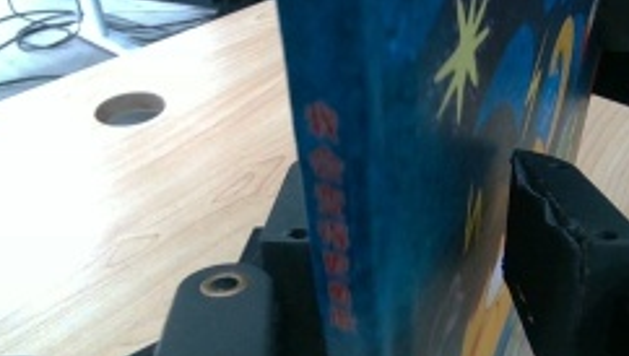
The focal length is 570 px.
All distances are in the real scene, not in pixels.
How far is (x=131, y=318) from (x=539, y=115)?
22.6 centimetres

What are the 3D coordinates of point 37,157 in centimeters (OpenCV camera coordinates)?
(-17.9, -1.3, 39.9)

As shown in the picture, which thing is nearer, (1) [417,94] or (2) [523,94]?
(1) [417,94]

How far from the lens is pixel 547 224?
0.081 meters

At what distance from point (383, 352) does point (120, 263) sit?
0.269 metres

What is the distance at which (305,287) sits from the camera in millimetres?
77

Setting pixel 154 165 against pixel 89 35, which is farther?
pixel 89 35

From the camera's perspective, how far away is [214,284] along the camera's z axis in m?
0.076

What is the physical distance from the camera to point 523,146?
11.4 cm

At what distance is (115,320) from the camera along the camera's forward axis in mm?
283

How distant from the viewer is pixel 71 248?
1.070 feet

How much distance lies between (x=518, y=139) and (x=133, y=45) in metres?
2.031

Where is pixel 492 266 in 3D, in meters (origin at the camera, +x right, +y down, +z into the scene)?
(0.037, 0.018, 0.112)

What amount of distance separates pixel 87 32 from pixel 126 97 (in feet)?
5.814

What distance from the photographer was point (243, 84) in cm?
47.3

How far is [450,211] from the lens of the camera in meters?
0.079

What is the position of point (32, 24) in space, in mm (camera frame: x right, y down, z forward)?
(-975, -535, 2152)

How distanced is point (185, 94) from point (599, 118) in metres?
0.321

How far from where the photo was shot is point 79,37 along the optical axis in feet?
6.809

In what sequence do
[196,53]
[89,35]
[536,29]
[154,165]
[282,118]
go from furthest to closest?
1. [89,35]
2. [196,53]
3. [282,118]
4. [154,165]
5. [536,29]

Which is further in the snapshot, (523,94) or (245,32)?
(245,32)

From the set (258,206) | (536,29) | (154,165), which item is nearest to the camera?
(536,29)

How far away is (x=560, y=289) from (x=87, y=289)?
0.271 m
